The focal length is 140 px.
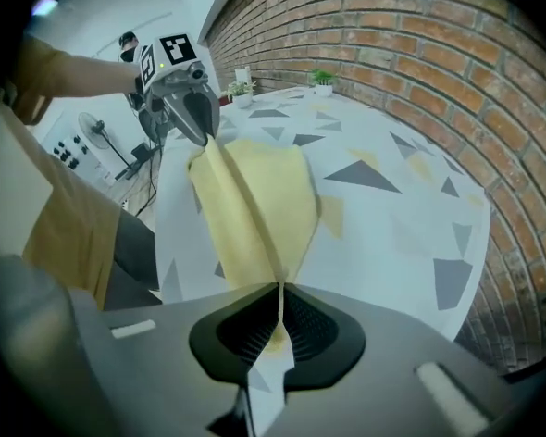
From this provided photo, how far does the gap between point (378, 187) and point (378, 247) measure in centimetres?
8.9

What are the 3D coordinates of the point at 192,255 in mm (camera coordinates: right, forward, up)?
(-93, 148, -42)

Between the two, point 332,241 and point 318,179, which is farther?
point 318,179

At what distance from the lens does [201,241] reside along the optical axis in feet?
0.511

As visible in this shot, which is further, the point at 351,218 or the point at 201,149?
the point at 201,149

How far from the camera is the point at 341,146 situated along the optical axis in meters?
0.210

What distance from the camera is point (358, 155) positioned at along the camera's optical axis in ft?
0.635

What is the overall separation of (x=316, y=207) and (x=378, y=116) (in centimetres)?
38.1

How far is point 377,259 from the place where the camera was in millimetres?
115

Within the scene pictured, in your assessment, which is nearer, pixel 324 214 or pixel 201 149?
pixel 324 214

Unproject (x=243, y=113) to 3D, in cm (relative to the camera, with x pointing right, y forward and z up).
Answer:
(-9.2, 35.3, 31.3)

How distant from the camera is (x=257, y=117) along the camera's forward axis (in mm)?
319

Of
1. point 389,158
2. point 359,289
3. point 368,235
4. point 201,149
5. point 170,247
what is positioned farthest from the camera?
point 201,149

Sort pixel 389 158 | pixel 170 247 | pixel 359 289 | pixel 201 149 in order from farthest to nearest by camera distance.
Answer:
pixel 201 149, pixel 389 158, pixel 170 247, pixel 359 289

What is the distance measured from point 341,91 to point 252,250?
0.592 metres

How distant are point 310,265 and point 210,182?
0.178 meters

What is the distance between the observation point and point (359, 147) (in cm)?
20.4

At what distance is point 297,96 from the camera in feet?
1.277

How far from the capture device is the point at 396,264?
0.354ft

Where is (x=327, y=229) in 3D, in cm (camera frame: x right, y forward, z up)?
(5.8, 14.1, -1.2)

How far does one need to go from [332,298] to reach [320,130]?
11.57 inches

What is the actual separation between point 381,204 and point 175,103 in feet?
1.083

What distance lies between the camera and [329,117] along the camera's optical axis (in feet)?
0.905
